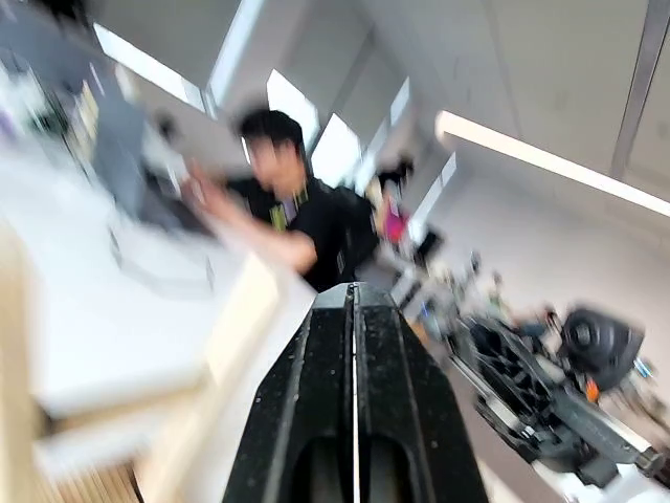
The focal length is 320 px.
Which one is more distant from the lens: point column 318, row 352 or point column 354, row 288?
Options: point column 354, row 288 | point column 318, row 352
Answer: point column 354, row 288
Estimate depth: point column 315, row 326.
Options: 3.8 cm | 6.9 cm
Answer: 6.9 cm
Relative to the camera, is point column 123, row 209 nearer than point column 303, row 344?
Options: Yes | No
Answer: No
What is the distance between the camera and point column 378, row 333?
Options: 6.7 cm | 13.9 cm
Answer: 6.7 cm
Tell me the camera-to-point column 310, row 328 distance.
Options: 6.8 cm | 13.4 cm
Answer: 6.8 cm
